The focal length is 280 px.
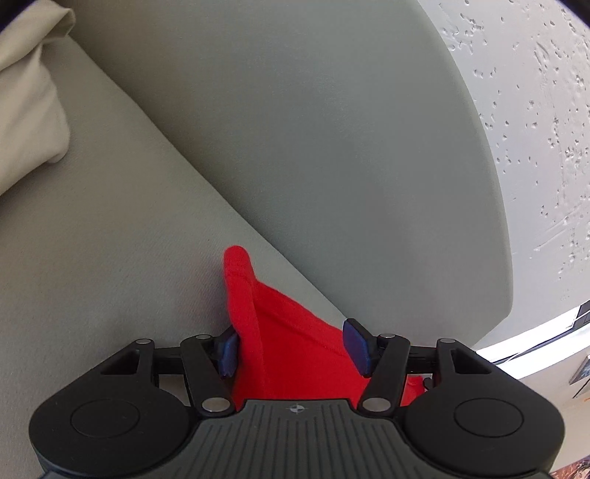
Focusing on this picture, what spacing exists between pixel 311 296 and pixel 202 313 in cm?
12.0

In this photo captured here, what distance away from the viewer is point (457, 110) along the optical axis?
20.4 centimetres

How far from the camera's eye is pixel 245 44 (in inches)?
5.99

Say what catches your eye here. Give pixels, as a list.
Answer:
- white rough-plastered wall [534,128]
- loose beige cloth pillow [29,103]

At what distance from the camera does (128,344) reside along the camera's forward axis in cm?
9.3

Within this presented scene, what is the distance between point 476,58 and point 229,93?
332mm

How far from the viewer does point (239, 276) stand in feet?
0.471

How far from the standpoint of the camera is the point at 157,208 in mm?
132

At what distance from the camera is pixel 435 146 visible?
21.8 cm

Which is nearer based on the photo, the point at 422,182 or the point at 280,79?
the point at 280,79

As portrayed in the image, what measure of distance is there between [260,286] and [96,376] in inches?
4.54

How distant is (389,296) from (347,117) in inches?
7.48

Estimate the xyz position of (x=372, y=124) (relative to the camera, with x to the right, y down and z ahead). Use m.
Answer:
(0.061, -0.110, 0.200)

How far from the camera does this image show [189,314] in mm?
126

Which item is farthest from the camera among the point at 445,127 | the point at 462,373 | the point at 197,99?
the point at 445,127

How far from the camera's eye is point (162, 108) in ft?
0.531

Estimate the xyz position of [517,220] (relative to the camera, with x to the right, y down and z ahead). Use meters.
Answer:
(0.407, -0.071, 0.386)

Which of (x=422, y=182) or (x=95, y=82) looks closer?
(x=95, y=82)
